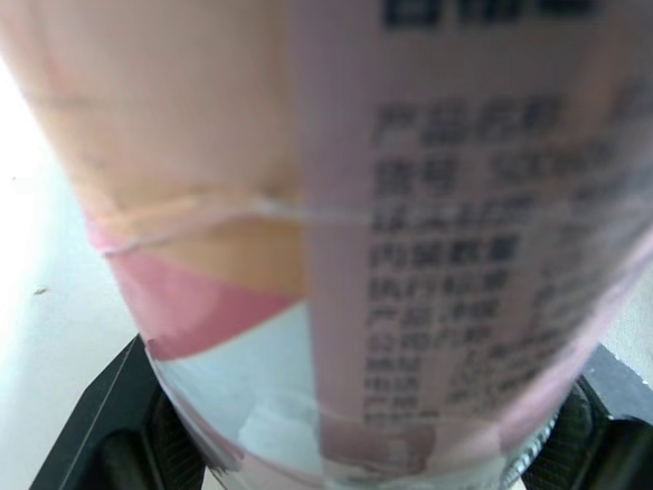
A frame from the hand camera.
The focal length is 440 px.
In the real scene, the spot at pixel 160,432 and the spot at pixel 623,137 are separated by 7.0 cm, point to point.
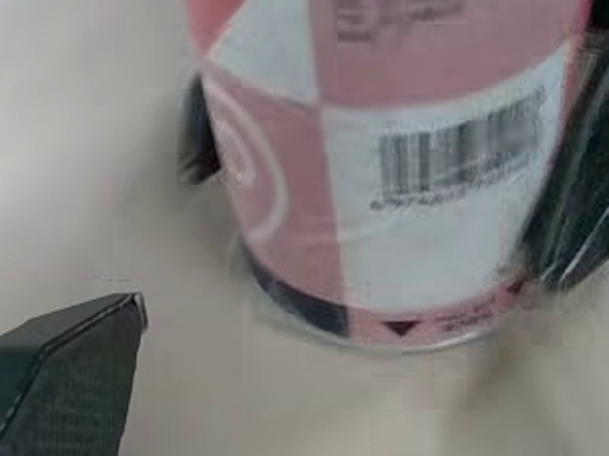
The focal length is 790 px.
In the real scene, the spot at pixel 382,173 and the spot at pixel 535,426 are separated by 4.7 cm, point to point.
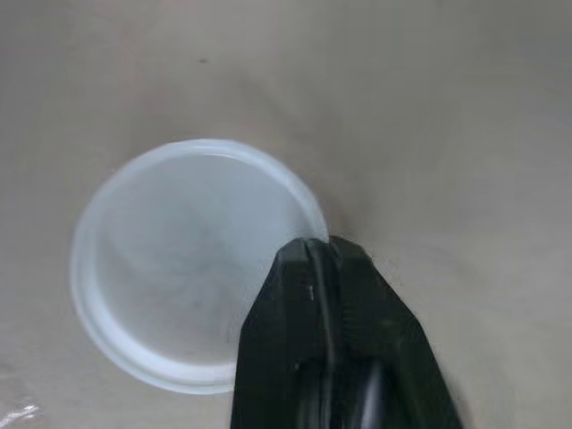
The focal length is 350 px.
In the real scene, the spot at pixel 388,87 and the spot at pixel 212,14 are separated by 5.6 cm, point to point.
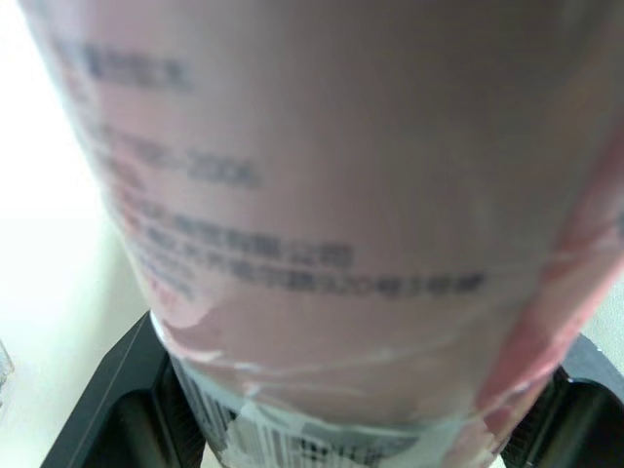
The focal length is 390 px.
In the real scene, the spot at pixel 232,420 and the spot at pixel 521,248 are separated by 5.0 cm, point to point.
